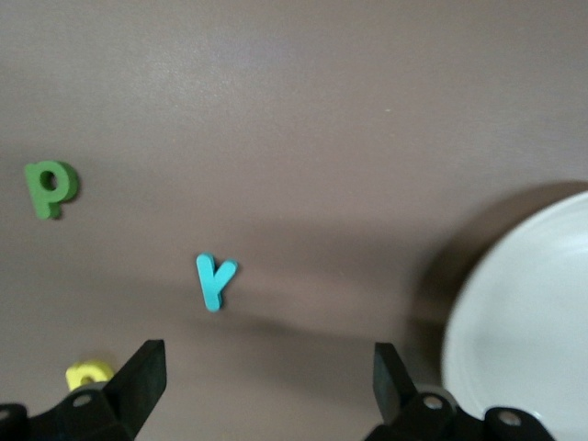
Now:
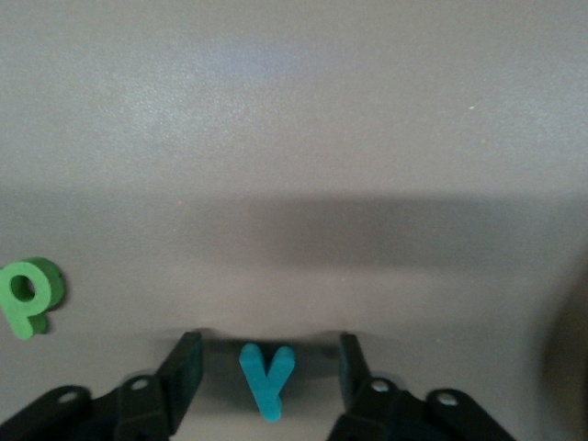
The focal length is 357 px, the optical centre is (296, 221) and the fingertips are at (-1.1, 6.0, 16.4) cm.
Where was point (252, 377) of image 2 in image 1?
[203, 273]
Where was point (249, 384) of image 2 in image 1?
[200, 278]
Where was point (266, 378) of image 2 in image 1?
[213, 277]
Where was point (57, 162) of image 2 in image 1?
[89, 95]
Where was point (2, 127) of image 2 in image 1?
[54, 61]
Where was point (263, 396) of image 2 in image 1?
[208, 290]
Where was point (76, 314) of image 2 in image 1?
[82, 208]
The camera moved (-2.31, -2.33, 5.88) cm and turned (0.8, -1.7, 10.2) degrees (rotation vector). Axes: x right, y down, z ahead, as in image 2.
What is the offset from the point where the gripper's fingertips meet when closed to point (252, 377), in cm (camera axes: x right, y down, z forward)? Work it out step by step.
In image 1: (203, 273)
Lens distortion: small
With the camera's turn undone = (203, 273) rotated by (-0.8, 1.7, -10.2) degrees = (225, 292)
Parallax in y = 292 − 377 = -85 px
Pixels from centre = 292 − 221 = 71 px
Depth = (focal length × move down − pixels from centre × move ahead) / parallax = (357 × (-2.33) − 71 × 5.88) / (-85) = (-831.81 − 417.48) / (-85) = -1249.29 / (-85) = 14.7 cm
Right of the camera = (x − centre x) × depth / focal length = (252 − 296) × 14.7 / 357 = -1.8 cm
Down from the camera = (y − centre y) × depth / focal length = (377 − 221) × 14.7 / 357 = 6.4 cm
Offset = (right, down, depth) − fingertips = (-1.8, 6.4, 14.7) − (-1.1, 6.0, 16.4) = (-0.7, 0.4, -1.7) cm
Between the fingers? yes
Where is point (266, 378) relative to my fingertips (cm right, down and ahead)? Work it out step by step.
In image 1: (213, 277)
Lens distortion: small
With the camera's turn undone = (213, 277) rotated by (-0.8, 1.7, -10.2) degrees = (235, 295)
Parallax in y = 295 − 378 = -83 px
Pixels from centre = 295 − 221 = 74 px
Depth = (focal length × move down − pixels from centre × move ahead) / parallax = (357 × (-2.33) − 74 × 5.88) / (-83) = (-831.81 − 435.12) / (-83) = -1266.93 / (-83) = 15.3 cm
Right of the camera = (x − centre x) × depth / focal length = (266 − 296) × 15.3 / 357 = -1.3 cm
Down from the camera = (y − centre y) × depth / focal length = (378 − 221) × 15.3 / 357 = 6.7 cm
Offset = (right, down, depth) − fingertips = (-1.3, 6.7, 15.3) − (-1.1, 6.0, 16.4) = (-0.2, 0.7, -1.1) cm
Between the fingers? yes
